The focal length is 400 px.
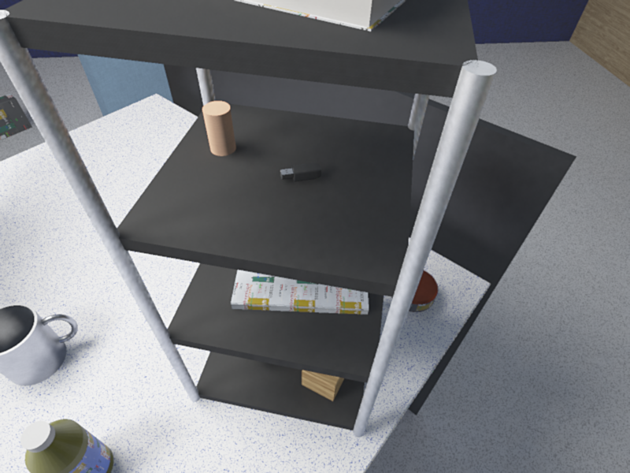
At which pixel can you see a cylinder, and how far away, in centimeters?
(220,128), 41.0 centimeters

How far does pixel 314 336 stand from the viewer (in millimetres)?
492

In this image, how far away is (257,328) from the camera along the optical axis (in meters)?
0.498

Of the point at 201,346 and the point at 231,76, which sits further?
the point at 231,76

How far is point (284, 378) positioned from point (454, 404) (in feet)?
3.642

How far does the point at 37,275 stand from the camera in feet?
2.571

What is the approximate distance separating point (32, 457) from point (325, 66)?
0.535 meters

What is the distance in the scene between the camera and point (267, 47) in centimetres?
20.3

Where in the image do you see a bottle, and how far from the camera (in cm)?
(64, 448), 46.9 cm

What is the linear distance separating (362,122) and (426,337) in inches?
16.33

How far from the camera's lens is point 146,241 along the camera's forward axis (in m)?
0.351

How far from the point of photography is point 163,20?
220mm

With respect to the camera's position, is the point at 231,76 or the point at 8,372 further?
the point at 231,76

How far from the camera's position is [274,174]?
16.38 inches

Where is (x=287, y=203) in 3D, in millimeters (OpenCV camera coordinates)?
(-27, -32, 387)

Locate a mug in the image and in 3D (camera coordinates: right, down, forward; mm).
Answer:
[35, 348], at (-420, 169, 603)

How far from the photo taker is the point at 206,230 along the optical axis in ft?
1.185

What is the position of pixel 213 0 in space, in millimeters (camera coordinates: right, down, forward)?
(-62, -143, 243)

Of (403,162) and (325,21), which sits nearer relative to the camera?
(325,21)

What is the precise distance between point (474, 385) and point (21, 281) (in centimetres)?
149.9
